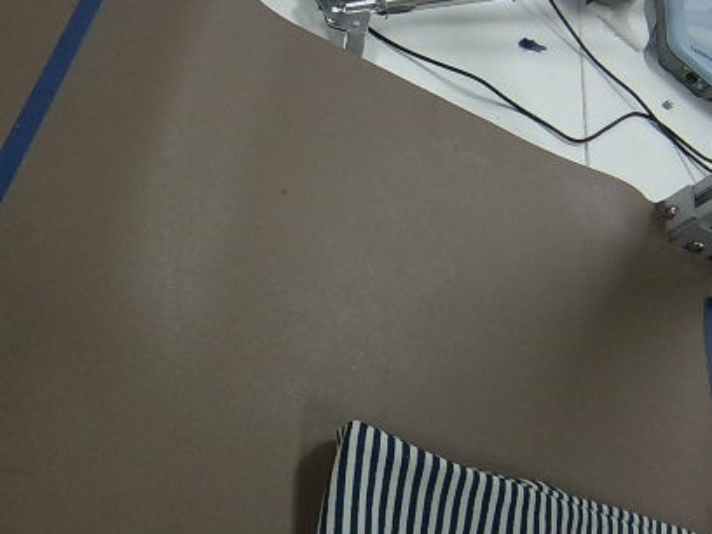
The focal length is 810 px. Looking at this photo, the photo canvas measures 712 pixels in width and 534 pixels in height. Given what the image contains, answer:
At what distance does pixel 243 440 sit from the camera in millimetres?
324

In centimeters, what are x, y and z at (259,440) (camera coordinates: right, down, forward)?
(-3.9, 7.0, 32.8)

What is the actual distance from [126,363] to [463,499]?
15.4 centimetres

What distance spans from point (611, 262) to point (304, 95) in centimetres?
20.5

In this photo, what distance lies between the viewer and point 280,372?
346mm

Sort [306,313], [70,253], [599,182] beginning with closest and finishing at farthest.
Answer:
[70,253]
[306,313]
[599,182]

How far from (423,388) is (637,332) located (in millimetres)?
157

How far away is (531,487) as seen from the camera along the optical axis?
37.8 cm

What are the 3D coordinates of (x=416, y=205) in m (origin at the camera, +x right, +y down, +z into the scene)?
(0.032, -0.033, 0.433)

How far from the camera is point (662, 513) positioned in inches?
16.48

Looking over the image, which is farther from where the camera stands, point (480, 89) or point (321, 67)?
point (480, 89)

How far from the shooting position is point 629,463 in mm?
423

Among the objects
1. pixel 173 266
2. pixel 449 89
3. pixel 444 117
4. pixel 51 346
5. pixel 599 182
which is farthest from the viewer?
pixel 449 89

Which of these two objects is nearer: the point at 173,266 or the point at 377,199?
the point at 173,266

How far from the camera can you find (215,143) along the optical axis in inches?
15.15

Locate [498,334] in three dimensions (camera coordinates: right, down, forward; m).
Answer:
(0.071, 0.034, 0.420)

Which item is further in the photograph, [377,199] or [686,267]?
[686,267]

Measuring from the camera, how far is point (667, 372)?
0.469 meters

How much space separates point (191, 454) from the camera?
1.019 ft

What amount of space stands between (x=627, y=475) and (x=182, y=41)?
1.019ft

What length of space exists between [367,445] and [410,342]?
0.215ft

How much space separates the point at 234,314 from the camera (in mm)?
348

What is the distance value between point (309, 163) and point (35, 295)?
15.7 centimetres
